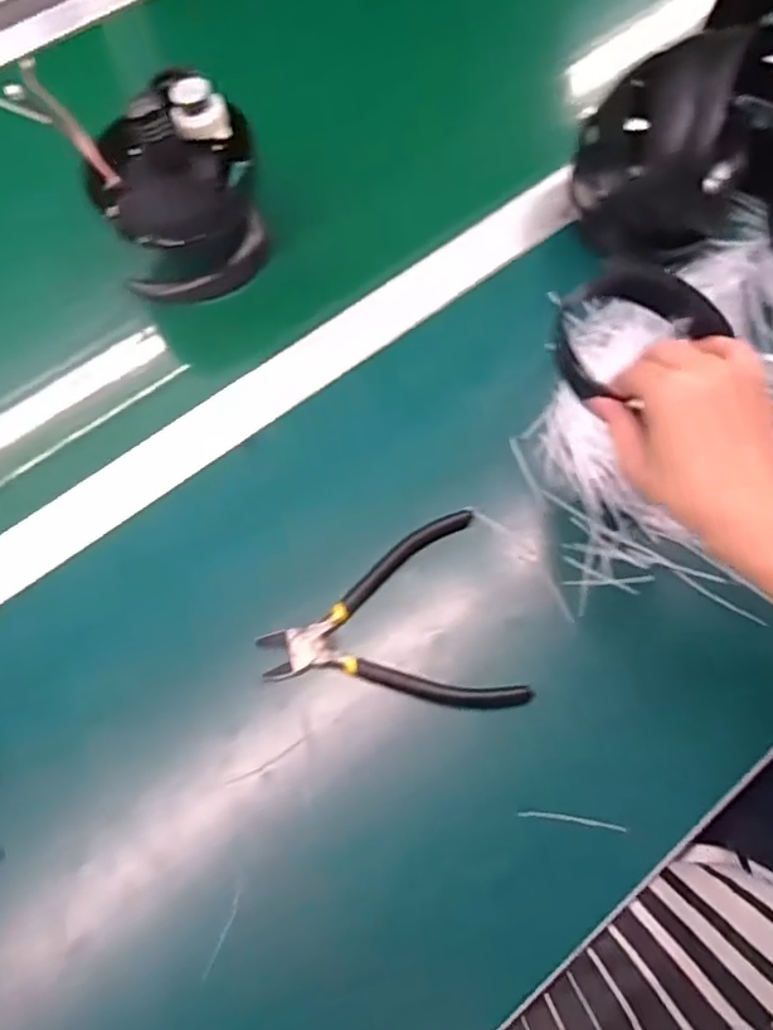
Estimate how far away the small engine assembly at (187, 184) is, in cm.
49.7
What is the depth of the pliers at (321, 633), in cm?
41.3
